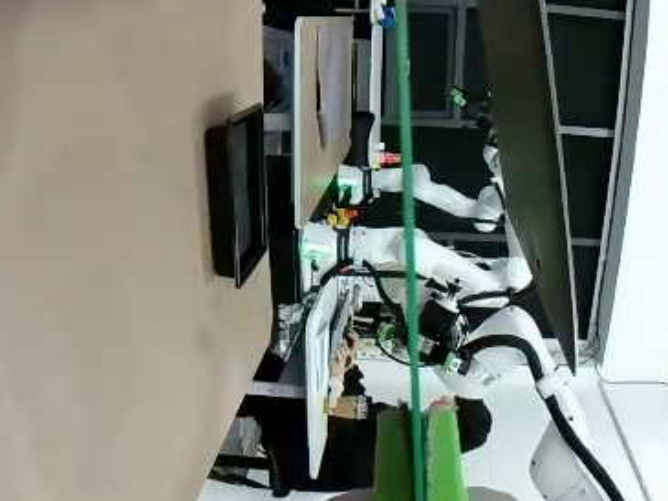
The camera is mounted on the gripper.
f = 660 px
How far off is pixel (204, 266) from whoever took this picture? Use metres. That's 0.690 metres.
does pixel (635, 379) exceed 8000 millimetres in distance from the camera no
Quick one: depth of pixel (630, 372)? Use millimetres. Roughly 4790 millimetres from the viewpoint.
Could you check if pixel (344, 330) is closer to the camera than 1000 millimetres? no
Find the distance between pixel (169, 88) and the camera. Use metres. That's 0.565 metres.
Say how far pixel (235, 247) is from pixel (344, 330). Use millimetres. Straight line: 1920 millimetres.
